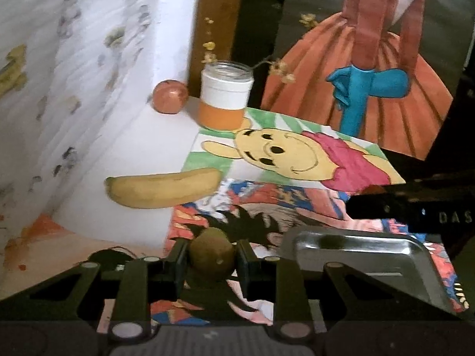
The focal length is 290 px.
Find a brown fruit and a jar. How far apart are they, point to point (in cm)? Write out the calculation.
Brown fruit: at (211, 252), depth ≈ 13.4 cm
Jar: at (227, 81), depth ≈ 43.3 cm
Gap in the image plane ≈ 18.8 cm
Depth gap = 43.3 - 13.4 = 29.9 cm
Straight-line distance = √(gap in the image plane² + depth gap²) = √(18.8² + 29.9²) = 35.3 cm
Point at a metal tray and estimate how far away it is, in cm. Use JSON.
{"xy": [398, 261], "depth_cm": 28.2}
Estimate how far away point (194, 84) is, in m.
0.56
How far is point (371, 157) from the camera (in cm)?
50.5
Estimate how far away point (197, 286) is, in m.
0.24
